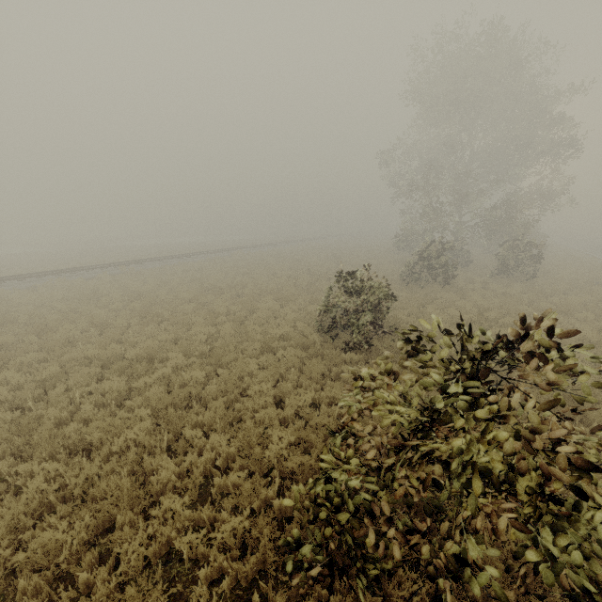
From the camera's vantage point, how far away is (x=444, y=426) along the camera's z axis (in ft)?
10.8

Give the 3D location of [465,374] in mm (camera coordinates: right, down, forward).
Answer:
(1597, 718, 2928)

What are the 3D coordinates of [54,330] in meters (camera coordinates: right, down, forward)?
(-10.40, 1.25, 12.68)

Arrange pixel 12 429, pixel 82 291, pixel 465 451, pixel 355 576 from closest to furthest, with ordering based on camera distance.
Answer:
1. pixel 465 451
2. pixel 355 576
3. pixel 12 429
4. pixel 82 291

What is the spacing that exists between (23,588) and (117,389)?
184 inches

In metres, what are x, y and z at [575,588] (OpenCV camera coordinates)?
(2.48, 2.60, 2.73)

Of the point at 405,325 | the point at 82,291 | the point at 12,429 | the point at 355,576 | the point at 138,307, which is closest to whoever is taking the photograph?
the point at 355,576

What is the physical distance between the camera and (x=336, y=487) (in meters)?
3.28

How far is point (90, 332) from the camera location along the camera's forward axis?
12398 mm

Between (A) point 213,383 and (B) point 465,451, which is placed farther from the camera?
(A) point 213,383

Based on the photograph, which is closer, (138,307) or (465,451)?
(465,451)

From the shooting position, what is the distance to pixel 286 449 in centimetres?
621

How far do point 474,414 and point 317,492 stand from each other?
1880mm

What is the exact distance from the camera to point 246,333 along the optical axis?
11625mm

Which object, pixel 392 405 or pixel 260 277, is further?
pixel 260 277

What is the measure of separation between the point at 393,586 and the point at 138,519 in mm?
3816

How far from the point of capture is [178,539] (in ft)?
14.1

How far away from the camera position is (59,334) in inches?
461

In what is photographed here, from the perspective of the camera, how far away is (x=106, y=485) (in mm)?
5340

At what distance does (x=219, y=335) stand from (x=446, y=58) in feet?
92.7

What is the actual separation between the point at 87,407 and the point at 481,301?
16.5 metres
